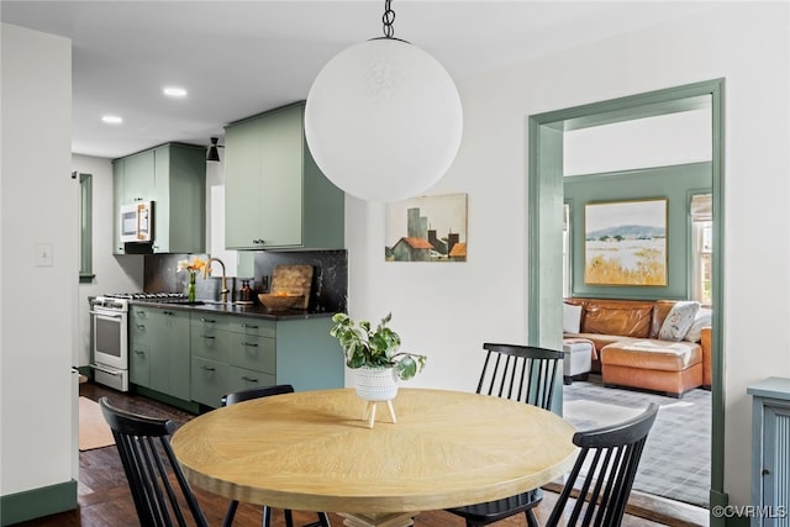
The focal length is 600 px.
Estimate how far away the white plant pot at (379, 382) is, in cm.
186.5
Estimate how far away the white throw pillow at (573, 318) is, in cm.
702.7
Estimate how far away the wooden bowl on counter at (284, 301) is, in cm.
451.2
